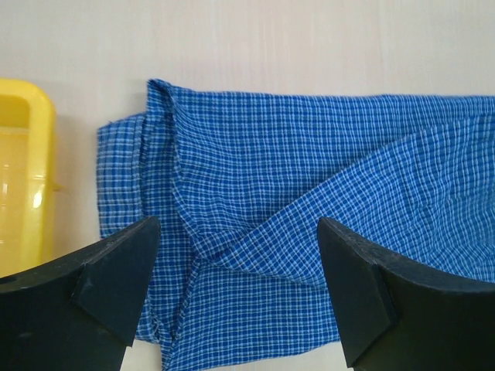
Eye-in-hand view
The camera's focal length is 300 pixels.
If the photo were rotated 180 degrees, which side would the yellow tray near (26, 108) end up on, right or left?

right

If this photo were printed as a transparency, would the yellow tray near (26, 108) appear on the right or left when viewed face-up?

left

